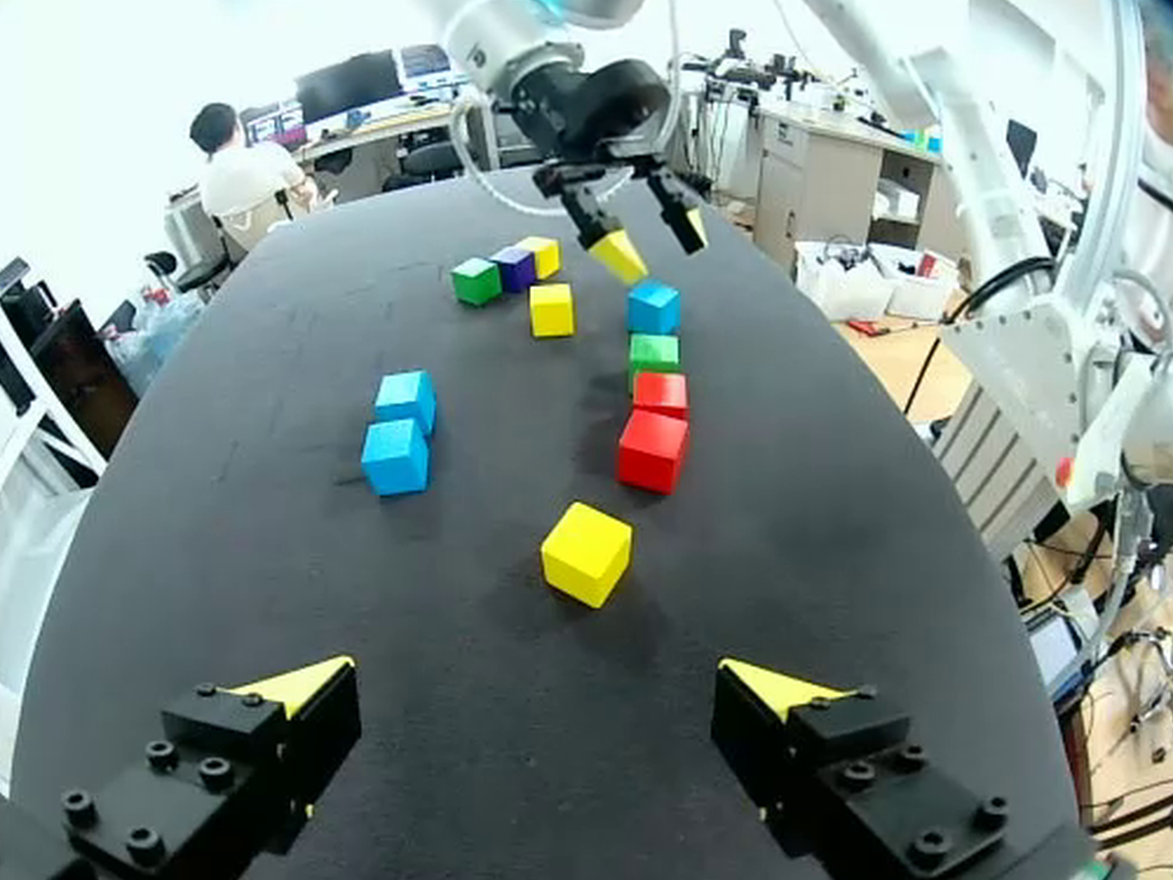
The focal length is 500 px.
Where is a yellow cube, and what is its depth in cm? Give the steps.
Position in the image: (587, 552)
Opposite edges: (564, 593), (606, 514)
Apparent size = sqrt((606 - 564)^2 + (593 - 514)^2) = 89 px
True size: about 4.1 cm
Depth = focal length * true size / apparent size = 500 * 4.1 / 89 = 23.0 cm
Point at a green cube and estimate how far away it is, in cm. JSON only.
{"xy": [477, 278], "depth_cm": 39.4}
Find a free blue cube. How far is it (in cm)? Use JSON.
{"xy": [648, 301], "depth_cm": 33.6}
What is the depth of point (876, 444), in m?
0.27
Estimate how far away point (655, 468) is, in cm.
25.1
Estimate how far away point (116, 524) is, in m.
0.29
